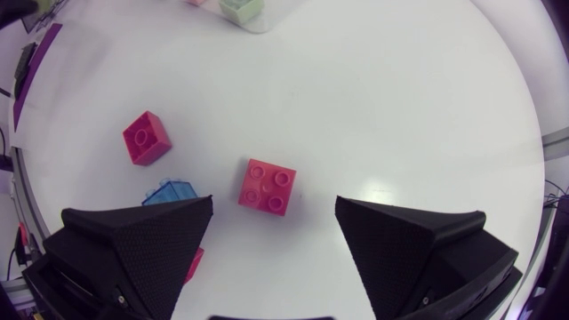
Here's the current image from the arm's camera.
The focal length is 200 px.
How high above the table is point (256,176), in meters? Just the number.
0.019
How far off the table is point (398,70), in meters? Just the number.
0.000
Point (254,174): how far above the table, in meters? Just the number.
0.019
